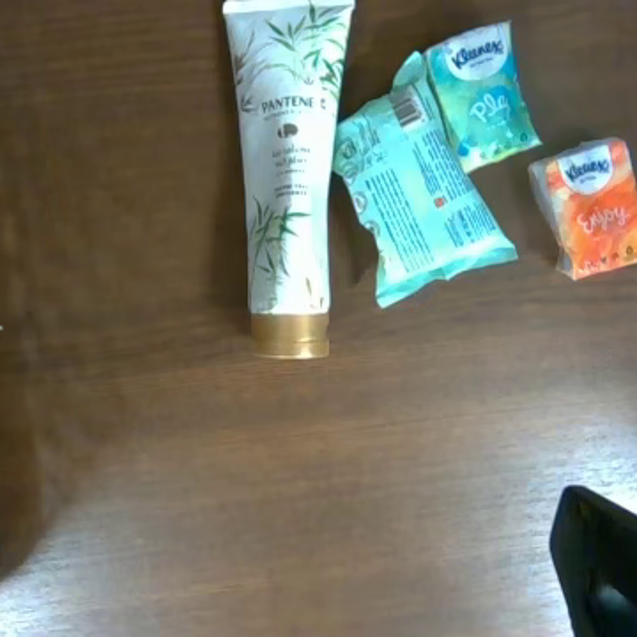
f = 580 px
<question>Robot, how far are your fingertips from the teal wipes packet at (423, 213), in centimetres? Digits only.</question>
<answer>26.5</answer>
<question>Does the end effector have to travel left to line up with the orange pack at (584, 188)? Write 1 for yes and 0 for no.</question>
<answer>0</answer>
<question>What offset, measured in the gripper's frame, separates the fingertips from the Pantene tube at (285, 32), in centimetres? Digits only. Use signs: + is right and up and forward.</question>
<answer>[0.7, 7.5, 29.6]</answer>
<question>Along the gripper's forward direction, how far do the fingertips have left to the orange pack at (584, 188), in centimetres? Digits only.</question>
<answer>26.6</answer>
